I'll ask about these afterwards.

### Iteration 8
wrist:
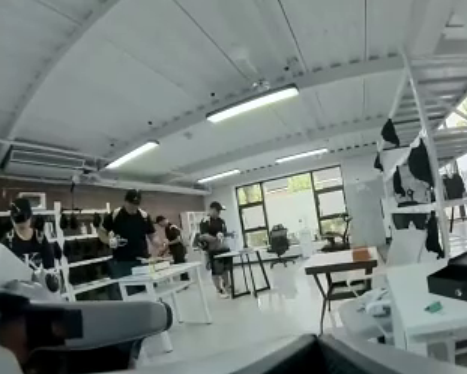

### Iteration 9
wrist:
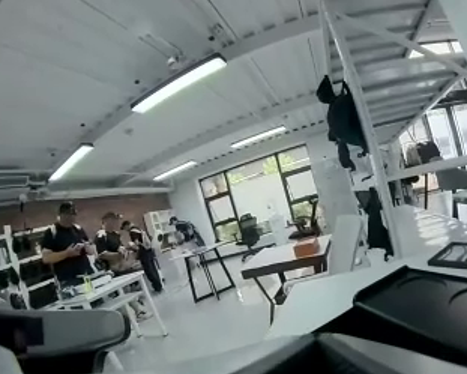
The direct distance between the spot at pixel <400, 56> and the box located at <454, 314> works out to 1.76 metres.
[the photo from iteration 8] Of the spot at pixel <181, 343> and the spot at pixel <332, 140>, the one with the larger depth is the spot at pixel <332, 140>.
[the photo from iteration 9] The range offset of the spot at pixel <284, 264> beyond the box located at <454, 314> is 1.26 metres.
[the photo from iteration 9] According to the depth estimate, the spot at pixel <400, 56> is 1.22 metres from the camera.
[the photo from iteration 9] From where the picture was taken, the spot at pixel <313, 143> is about 4.25 metres away.
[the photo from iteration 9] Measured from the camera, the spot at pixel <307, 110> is 4.24 metres away.
